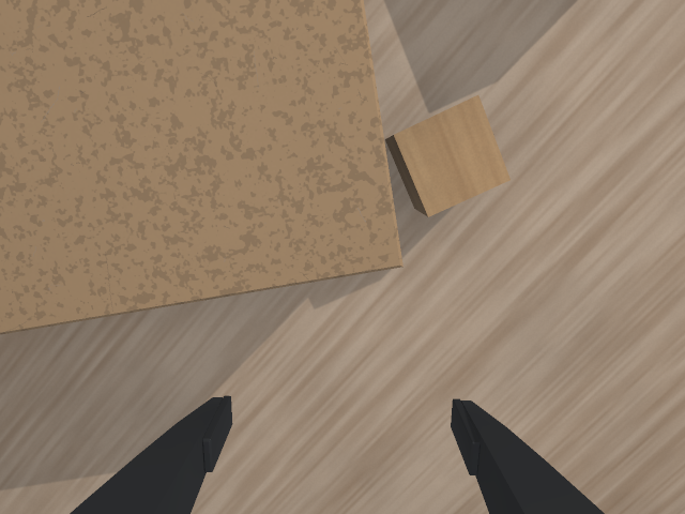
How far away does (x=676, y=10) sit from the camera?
0.181m

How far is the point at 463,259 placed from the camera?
202 mm

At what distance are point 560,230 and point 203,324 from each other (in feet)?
0.553

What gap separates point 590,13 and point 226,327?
0.675 ft

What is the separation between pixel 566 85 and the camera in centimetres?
18.7

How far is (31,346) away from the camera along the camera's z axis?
0.211 m

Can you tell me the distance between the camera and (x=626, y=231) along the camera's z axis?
0.654ft

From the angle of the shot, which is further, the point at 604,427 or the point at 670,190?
the point at 604,427

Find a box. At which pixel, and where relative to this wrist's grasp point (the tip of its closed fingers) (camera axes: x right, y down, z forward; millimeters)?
[184, 153], offset (-40, -76, -30)

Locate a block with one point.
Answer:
(448,157)

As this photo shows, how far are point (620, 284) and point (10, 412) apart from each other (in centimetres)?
29.8

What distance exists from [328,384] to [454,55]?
0.518ft

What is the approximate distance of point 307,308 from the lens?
207 mm

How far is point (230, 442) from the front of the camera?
22.1 cm

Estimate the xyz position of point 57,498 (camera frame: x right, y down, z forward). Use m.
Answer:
(-0.146, 0.124, 0.228)

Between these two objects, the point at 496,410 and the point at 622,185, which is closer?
the point at 622,185

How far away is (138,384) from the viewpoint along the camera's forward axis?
0.704 ft

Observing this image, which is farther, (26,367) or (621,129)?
(26,367)

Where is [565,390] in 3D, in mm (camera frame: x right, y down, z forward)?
(108, 65, 215)
